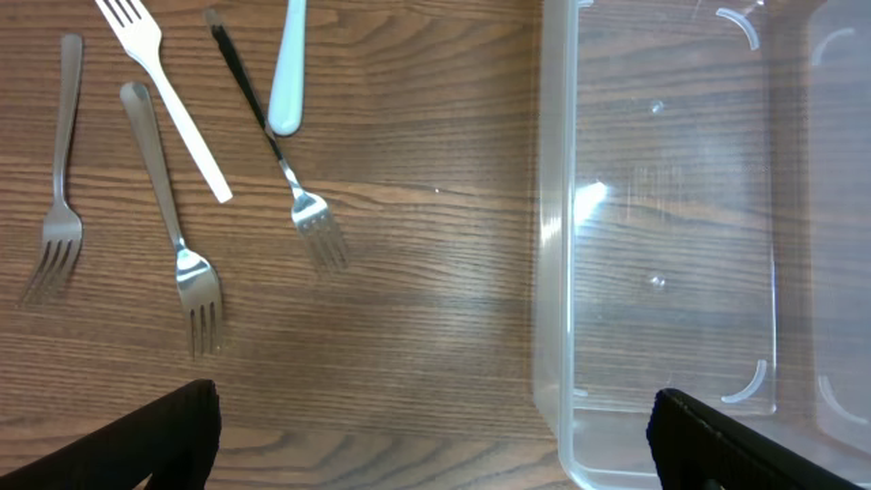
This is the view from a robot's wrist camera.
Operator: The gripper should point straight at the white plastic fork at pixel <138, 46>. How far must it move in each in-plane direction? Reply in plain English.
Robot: 20.2 cm to the left and 6.3 cm up to line up with the white plastic fork at pixel <138, 46>.
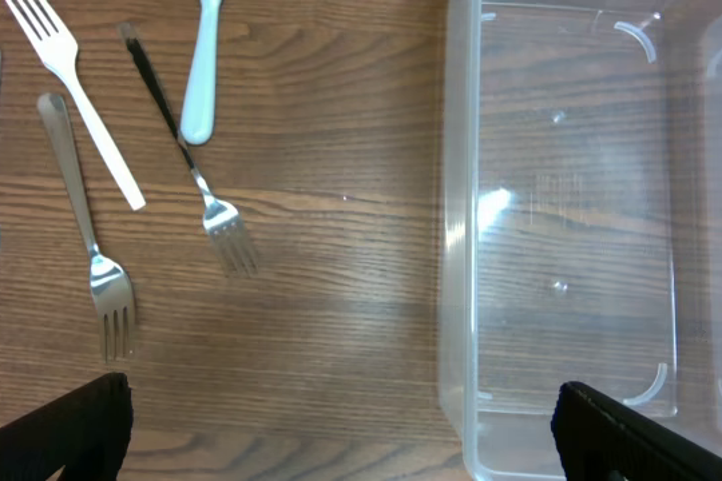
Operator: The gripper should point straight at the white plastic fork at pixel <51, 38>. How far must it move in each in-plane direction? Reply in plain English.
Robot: 20.7 cm to the left and 6.8 cm up to line up with the white plastic fork at pixel <51, 38>.
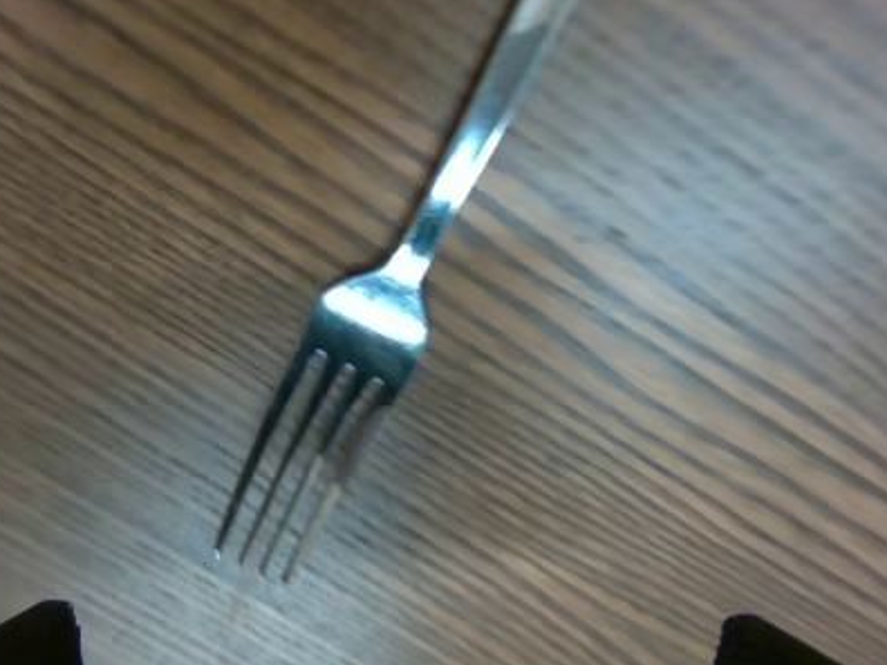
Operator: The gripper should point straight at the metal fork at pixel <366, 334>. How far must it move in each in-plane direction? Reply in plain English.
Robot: 0.7 cm to the left and 1.4 cm up to line up with the metal fork at pixel <366, 334>.
